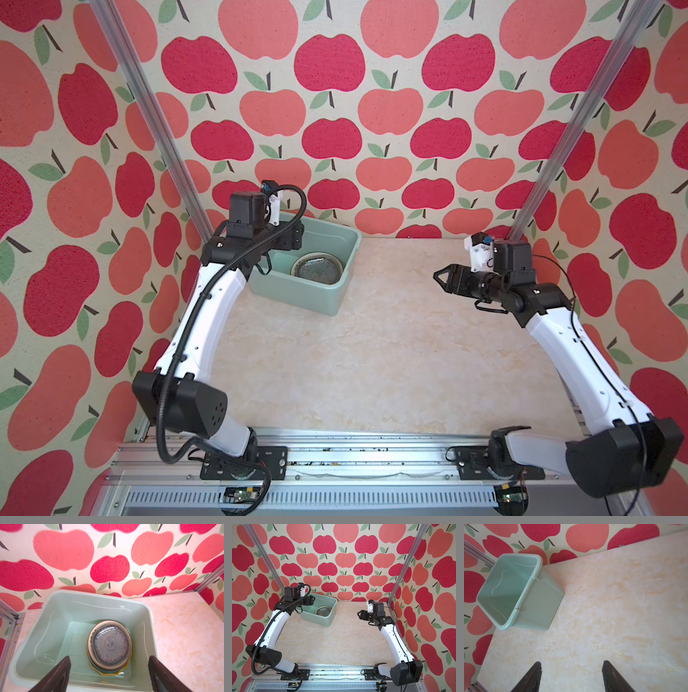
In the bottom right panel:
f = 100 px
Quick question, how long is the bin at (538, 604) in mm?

Roughly 382 mm.

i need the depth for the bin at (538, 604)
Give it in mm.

Roughly 363 mm.

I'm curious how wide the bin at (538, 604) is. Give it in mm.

Roughly 236 mm.

